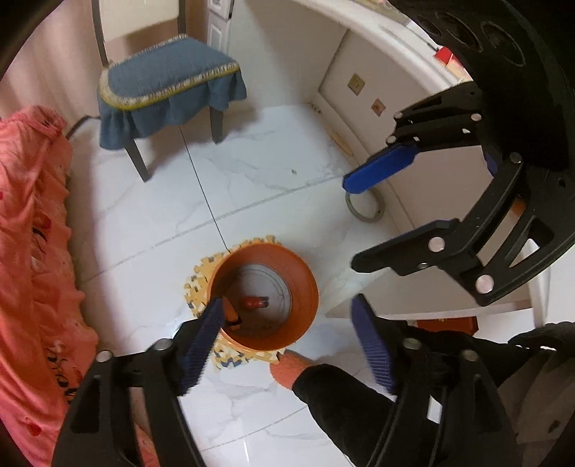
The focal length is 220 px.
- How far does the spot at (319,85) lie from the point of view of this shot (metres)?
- 0.968 metres from the camera.
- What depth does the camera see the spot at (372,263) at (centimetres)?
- It's roughly 10.3 centimetres from the lens.
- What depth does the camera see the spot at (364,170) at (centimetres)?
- Close to 13.0 centimetres.
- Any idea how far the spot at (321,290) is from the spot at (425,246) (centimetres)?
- Approximately 72.7 centimetres.
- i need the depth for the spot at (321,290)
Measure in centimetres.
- About 78.8 centimetres from the camera.
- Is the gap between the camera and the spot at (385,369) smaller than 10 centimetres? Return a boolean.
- True
